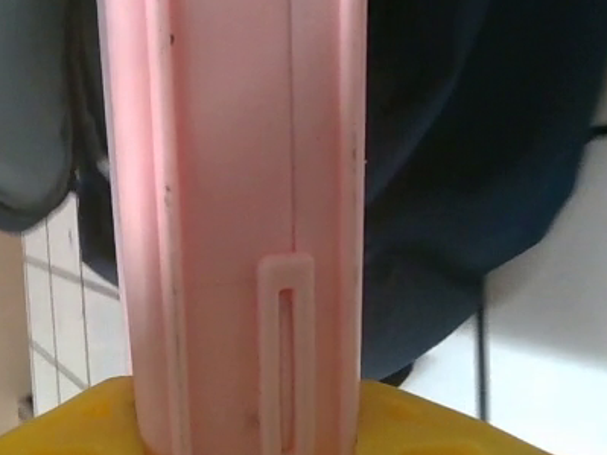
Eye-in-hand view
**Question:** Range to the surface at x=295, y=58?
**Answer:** Approximately 6.0 centimeters.

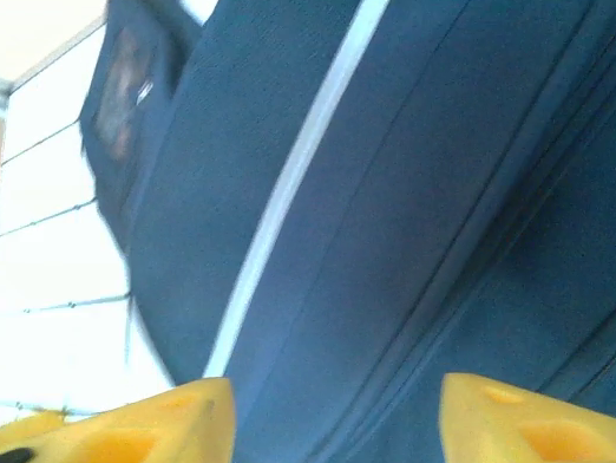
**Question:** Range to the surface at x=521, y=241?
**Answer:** Approximately 12.8 centimeters.

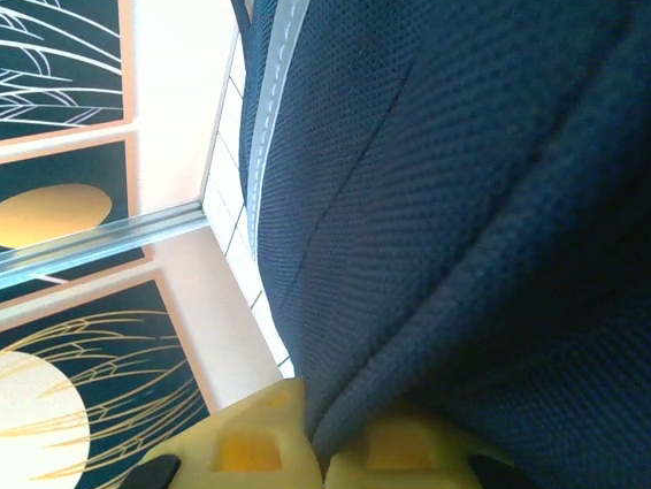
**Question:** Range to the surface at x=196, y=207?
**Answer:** Approximately 83.5 centimeters.

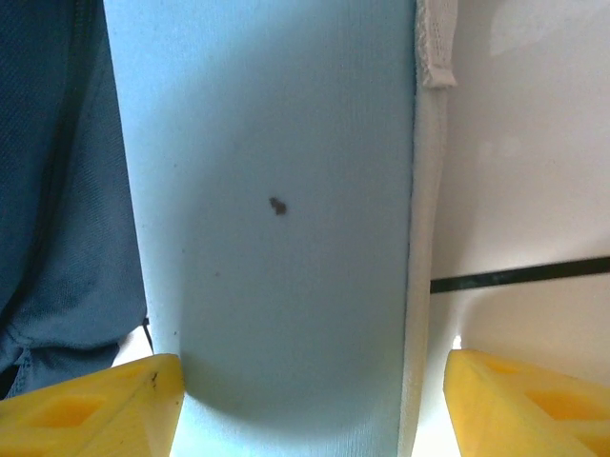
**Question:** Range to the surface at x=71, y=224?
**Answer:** Approximately 13.9 centimeters.

